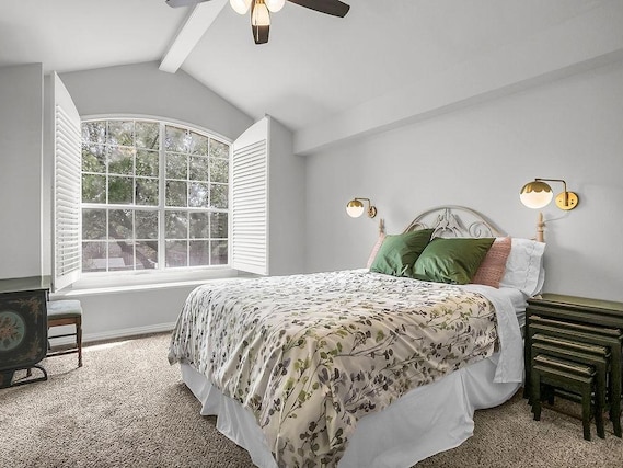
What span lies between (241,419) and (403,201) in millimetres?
2657

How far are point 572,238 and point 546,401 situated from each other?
1.11m

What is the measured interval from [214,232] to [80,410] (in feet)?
9.54

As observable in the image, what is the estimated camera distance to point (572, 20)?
252 cm

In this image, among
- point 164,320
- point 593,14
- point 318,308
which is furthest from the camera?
point 164,320

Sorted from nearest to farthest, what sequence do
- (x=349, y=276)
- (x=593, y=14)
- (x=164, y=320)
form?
(x=593, y=14) < (x=349, y=276) < (x=164, y=320)

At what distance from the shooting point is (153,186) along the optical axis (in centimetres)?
462

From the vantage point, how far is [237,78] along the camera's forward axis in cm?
439

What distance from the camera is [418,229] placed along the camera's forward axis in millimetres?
3710

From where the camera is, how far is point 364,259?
4353 millimetres

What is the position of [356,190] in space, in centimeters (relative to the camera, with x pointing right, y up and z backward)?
(51, 50, -443)

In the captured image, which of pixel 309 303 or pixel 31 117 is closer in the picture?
pixel 309 303

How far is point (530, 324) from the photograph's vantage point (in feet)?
8.16

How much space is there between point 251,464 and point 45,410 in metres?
1.51

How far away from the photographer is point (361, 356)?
1.70 m

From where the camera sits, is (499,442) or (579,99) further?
(579,99)

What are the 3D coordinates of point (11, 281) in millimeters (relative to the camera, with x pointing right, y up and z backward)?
(-2482, -389, -3075)

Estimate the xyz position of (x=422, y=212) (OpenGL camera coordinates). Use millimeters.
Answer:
(1057, 210, -3715)

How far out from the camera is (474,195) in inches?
130

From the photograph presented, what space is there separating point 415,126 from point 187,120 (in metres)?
2.75

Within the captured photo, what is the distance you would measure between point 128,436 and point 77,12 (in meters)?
3.01

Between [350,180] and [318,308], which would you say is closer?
[318,308]

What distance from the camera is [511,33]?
2.74m
